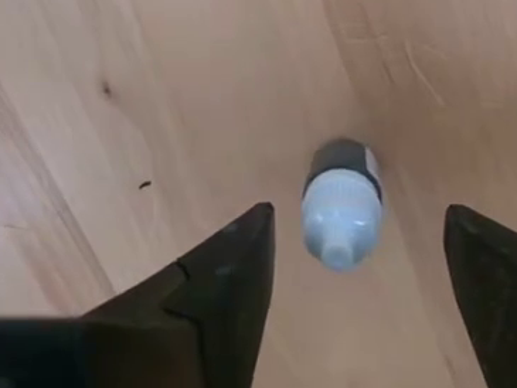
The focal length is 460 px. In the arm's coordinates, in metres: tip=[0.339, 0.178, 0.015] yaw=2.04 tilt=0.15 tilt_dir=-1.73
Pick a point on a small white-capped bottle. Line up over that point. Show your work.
Small white-capped bottle: pixel (343, 191)
Spot straight below the gripper: (368, 234)
Gap right in the image ≈ -0.005 m
Gap up in the image ≈ 0.015 m
Image right, in the arm's axes = (cos(yaw), sin(yaw)) = (cos(2.04), sin(2.04)) = (-0.452, 0.892)
Image up, in the arm's axes = (-sin(yaw), cos(yaw)) = (-0.892, -0.452)
Move = gap right × image right + gap up × image up = -0.005 × (-0.452, 0.892) + 0.015 × (-0.892, -0.452) = (-0.011, -0.011) m
New position = tip + move = (0.339, 0.178) + (-0.011, -0.011) = (0.328, 0.167) m
Length of the move = √((-0.011)² + (-0.011)²) = 0.016 m
Lined up to begin with (within 0.02 m)? 0.016 < 0.02, so yes
